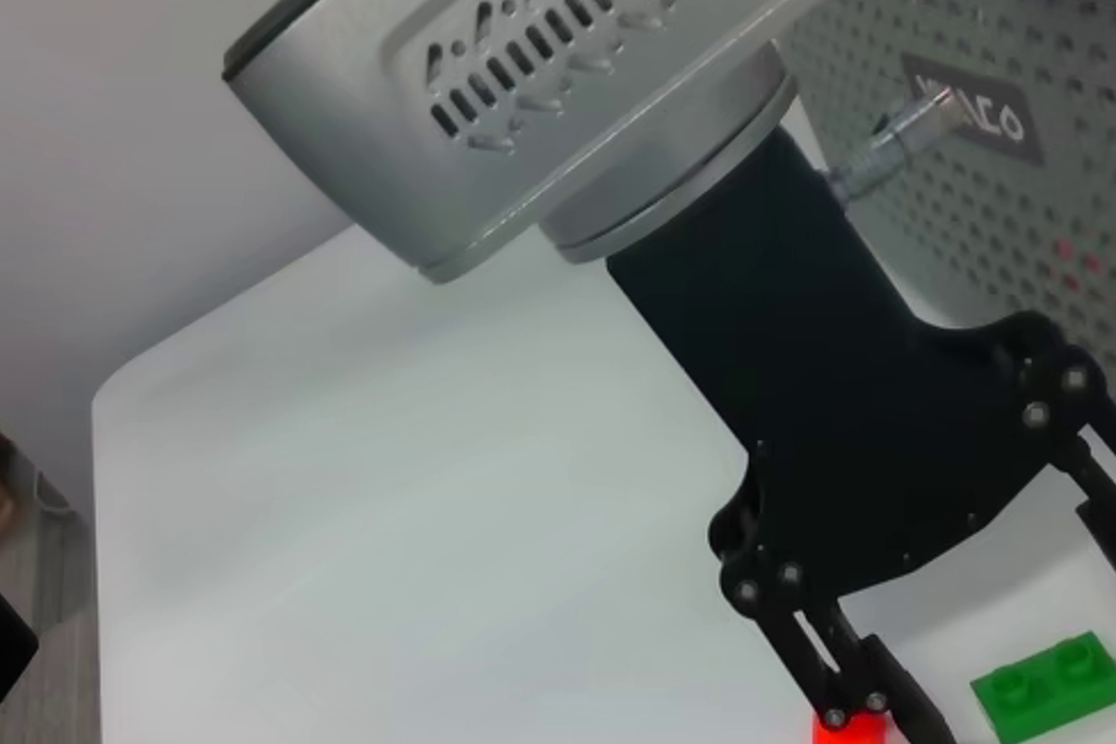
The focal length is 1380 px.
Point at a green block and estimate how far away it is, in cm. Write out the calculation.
Location: (1050, 690)
Opposite edges: (987, 715), (1115, 661)
Span in the image = sqrt((1115 - 987)^2 + (715 - 661)^2) = 139 px
Physical span: about 3.1 cm
Depth = focal length * physical span / span in the image = 1380 * 3.1 / 139 = 30.8 cm
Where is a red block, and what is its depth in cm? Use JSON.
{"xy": [852, 740], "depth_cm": 34.0}
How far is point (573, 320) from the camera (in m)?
0.56
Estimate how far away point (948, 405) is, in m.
0.27
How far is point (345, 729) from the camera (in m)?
0.44
